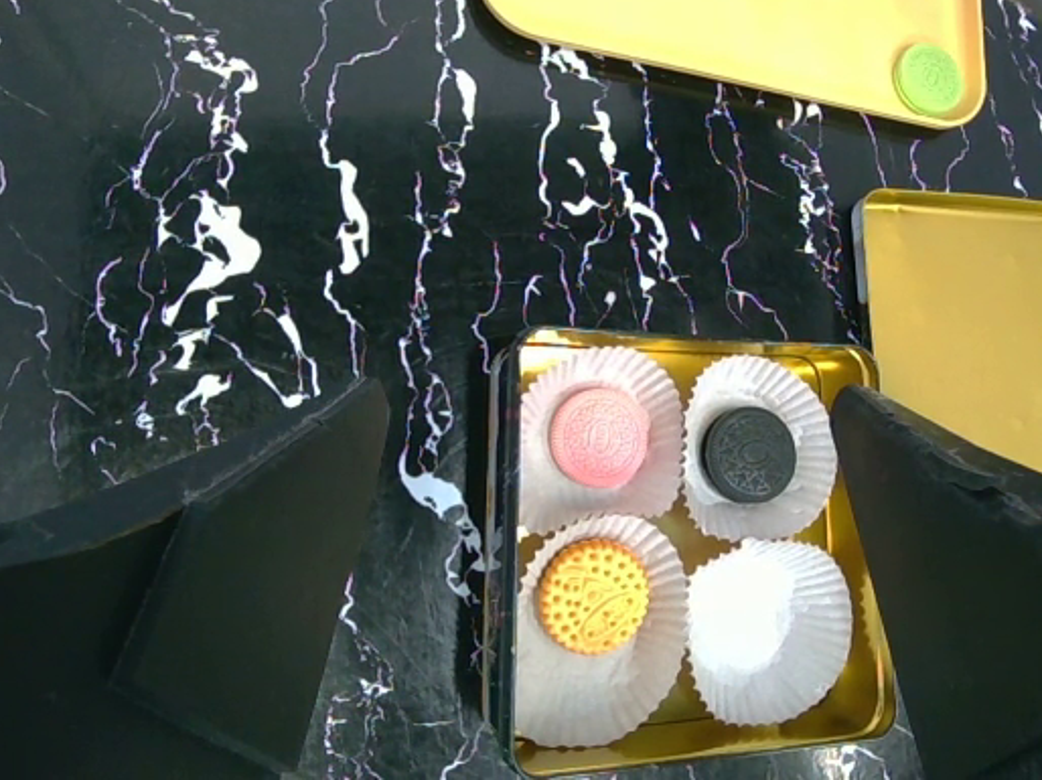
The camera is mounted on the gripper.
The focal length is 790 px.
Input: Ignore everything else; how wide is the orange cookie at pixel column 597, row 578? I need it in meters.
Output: about 0.047 meters
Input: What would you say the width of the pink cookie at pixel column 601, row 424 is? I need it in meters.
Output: about 0.044 meters
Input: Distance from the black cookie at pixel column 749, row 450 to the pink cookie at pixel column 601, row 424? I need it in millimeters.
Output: about 74 millimeters
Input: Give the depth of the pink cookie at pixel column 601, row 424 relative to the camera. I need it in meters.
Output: about 0.357 meters
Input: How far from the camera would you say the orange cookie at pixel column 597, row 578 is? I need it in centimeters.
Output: about 33.9 centimeters
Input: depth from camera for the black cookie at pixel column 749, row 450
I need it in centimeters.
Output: about 37.5 centimeters
